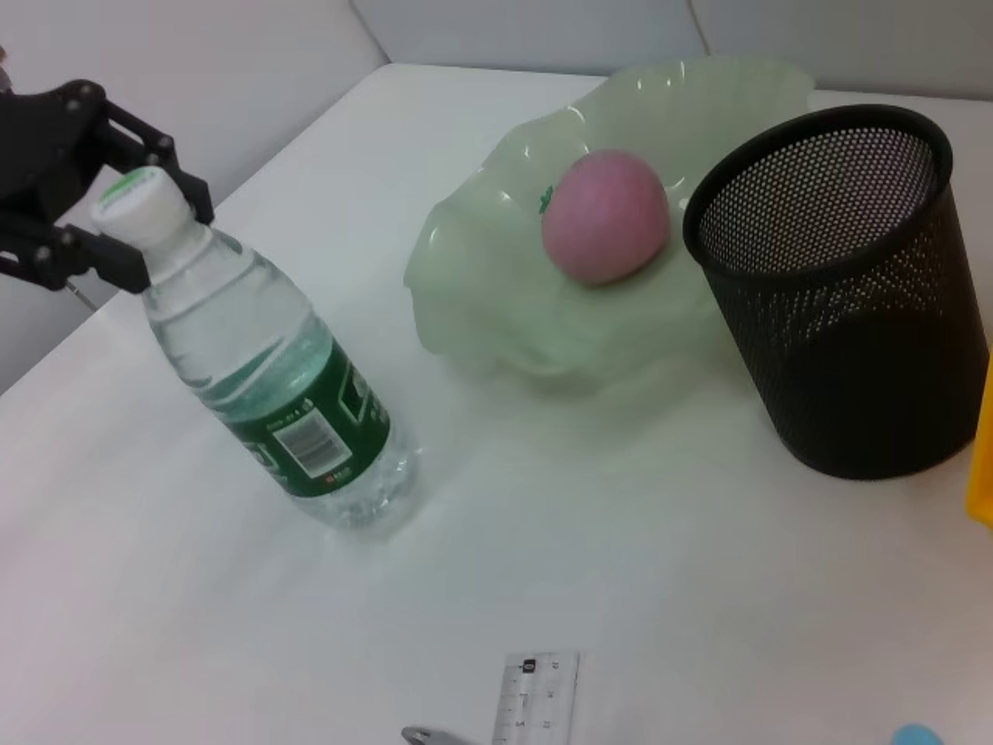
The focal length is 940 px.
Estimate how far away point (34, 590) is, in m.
0.549
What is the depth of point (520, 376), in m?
0.473
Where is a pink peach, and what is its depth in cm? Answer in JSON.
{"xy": [607, 218], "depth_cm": 44.9}
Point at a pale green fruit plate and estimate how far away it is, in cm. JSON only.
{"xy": [497, 317], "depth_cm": 48.7}
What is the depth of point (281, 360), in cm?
39.3
